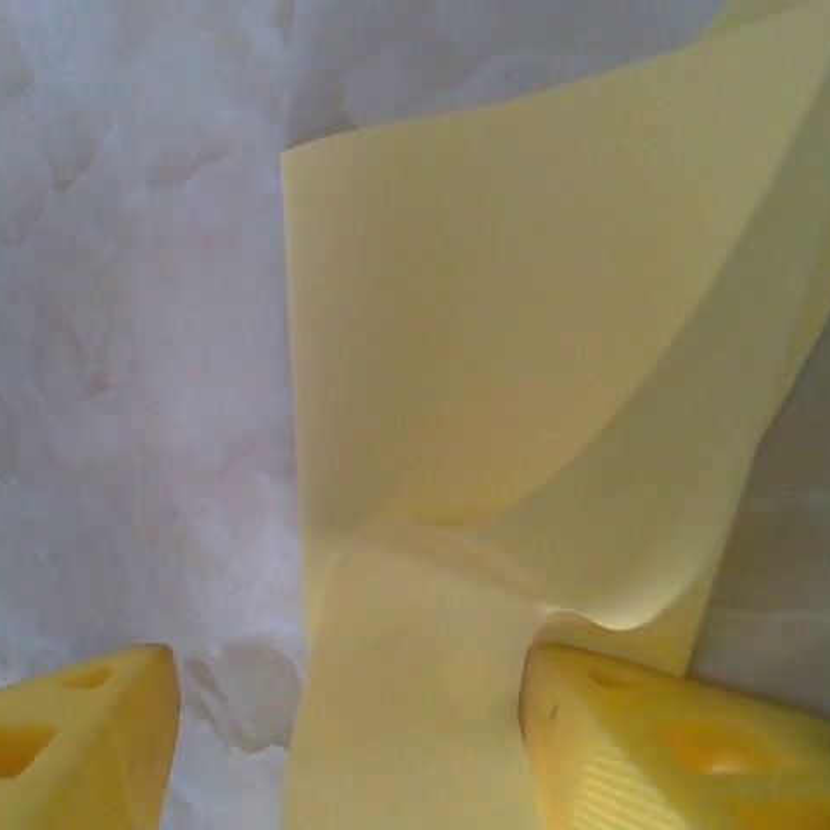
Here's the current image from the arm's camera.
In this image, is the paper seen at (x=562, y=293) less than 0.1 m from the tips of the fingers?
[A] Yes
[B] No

[A] Yes

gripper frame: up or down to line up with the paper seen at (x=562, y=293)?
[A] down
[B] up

[B] up

